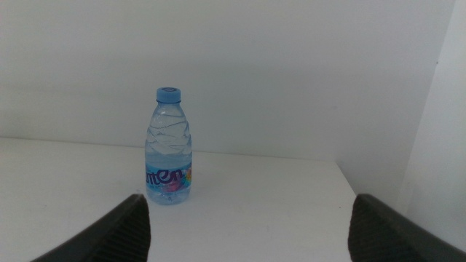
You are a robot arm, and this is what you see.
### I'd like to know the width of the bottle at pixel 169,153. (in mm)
approximately 62 mm

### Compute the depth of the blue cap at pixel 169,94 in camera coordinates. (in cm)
approximately 43.2 cm

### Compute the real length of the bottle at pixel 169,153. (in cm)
approximately 16.4 cm

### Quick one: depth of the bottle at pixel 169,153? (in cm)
approximately 44.6 cm

